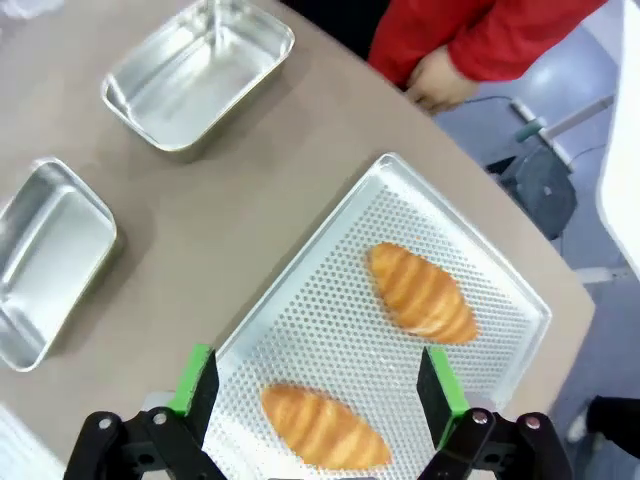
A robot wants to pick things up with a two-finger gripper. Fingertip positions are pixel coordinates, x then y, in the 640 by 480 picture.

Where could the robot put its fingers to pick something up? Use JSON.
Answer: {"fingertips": [[418, 341], [429, 257]]}

